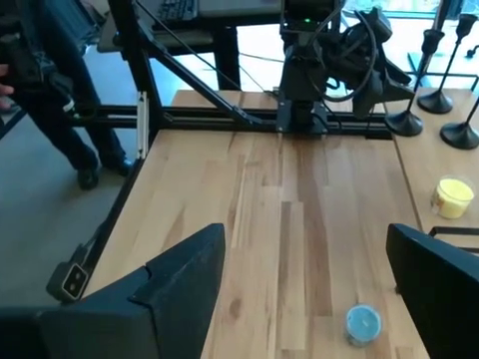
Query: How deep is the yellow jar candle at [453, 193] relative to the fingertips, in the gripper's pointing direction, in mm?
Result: Around 316mm
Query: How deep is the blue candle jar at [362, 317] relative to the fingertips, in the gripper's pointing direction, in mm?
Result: Around 273mm
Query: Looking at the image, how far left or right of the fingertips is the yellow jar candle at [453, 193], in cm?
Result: 22.8cm right
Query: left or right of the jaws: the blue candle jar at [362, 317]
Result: Right
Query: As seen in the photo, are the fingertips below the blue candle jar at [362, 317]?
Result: No
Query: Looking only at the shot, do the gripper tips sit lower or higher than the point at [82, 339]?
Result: Higher
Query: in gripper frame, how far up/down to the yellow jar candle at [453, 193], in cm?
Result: 11.9cm down
